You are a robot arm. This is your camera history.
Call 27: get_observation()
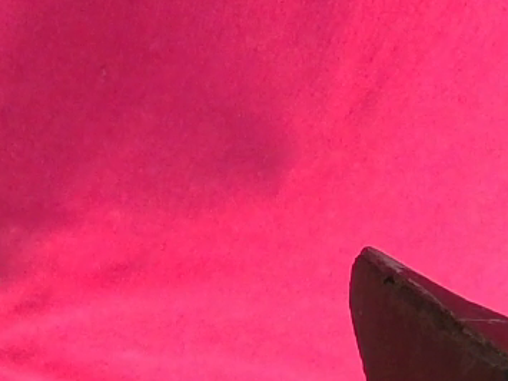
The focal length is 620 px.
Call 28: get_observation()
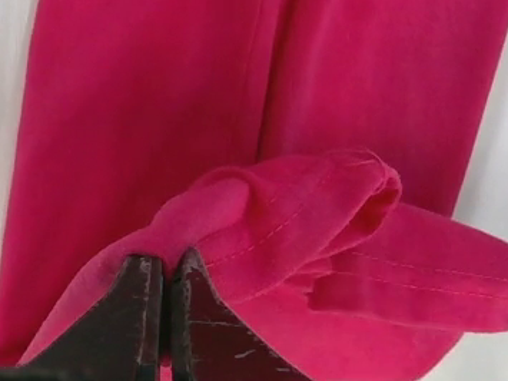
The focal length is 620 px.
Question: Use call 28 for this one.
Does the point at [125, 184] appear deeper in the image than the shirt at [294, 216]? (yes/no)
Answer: yes

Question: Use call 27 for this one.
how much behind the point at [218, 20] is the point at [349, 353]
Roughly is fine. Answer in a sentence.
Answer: Depth-wise, the point at [349, 353] exceeds the point at [218, 20] by 3 inches.

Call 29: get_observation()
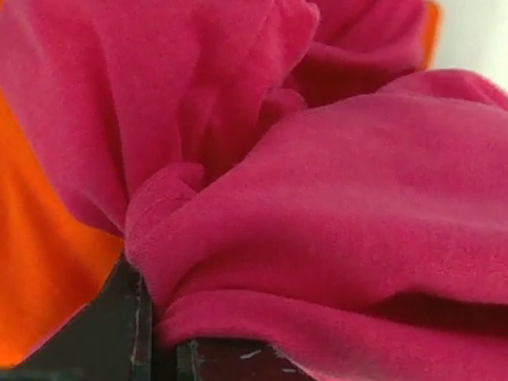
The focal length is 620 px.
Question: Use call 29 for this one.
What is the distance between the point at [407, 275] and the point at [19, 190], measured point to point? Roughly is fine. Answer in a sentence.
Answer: The vector from the point at [407, 275] to the point at [19, 190] has a length of 7 inches.

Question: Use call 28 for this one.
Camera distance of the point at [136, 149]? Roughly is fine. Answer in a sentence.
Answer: The camera is separated from the point at [136, 149] by 9 inches.

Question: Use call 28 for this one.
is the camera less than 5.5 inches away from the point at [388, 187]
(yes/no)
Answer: no

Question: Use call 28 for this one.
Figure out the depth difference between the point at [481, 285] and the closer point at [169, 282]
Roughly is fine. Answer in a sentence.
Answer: The distance from the camera to the point at [481, 285] exceeds that to the point at [169, 282] by 5 inches.

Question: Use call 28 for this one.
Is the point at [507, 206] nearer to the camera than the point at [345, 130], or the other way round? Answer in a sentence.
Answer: For the point at [345, 130] versus the point at [507, 206], closer to the camera is the point at [345, 130].

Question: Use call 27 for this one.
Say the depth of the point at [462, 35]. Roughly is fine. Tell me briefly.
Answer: The point at [462, 35] is at a depth of 7 inches.

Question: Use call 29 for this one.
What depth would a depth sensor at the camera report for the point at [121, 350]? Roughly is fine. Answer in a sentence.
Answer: Relative to the camera, the point at [121, 350] sits at a depth of 3 inches.

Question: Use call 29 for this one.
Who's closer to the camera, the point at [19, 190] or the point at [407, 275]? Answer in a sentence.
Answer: Between the point at [19, 190] and the point at [407, 275], the one closer to the camera is the point at [407, 275].

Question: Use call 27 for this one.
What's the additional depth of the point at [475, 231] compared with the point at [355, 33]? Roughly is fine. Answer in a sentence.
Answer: How much farther the point at [475, 231] is than the point at [355, 33] from the camera: 2 inches.

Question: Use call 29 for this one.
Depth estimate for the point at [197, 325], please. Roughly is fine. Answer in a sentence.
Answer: The image puts the point at [197, 325] at a depth of 4 inches.

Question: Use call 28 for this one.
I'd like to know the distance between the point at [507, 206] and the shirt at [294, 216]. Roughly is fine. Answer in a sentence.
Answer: The straight-line distance between the point at [507, 206] and the shirt at [294, 216] is 8 inches.

